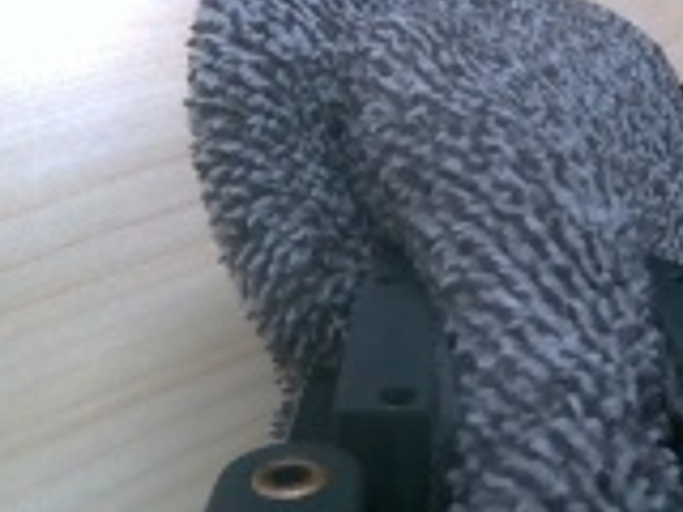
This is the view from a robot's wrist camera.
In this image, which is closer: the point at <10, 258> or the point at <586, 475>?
Should be the point at <586, 475>.
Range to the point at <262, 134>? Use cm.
10.0 centimeters or so.
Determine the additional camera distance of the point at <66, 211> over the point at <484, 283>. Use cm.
That's about 12.5 centimeters.
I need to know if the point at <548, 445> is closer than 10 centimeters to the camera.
Yes.
